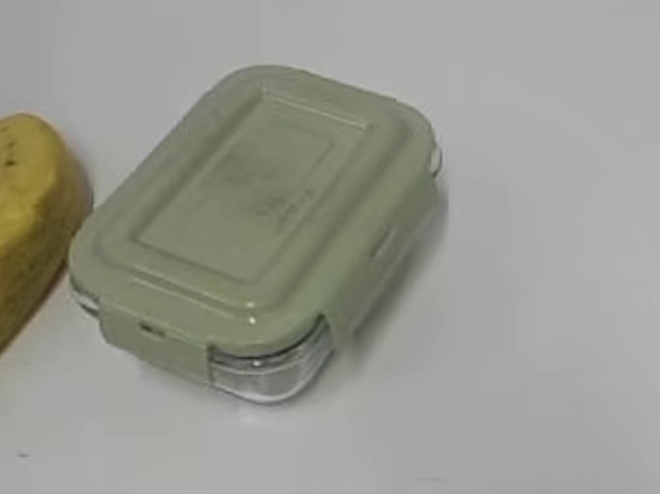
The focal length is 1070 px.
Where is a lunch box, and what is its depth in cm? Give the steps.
Location: (258, 225)
Opposite edges: (154, 146), (373, 308)
Size in the image = sqrt((373 - 154)^2 + (308 - 146)^2) = 272 px
Physical size: about 11.0 cm
Depth = focal length * physical size / size in the image = 1070 * 11.0 / 272 = 43.3 cm
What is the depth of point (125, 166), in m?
0.50
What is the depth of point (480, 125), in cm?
51.5
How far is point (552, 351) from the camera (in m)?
0.43
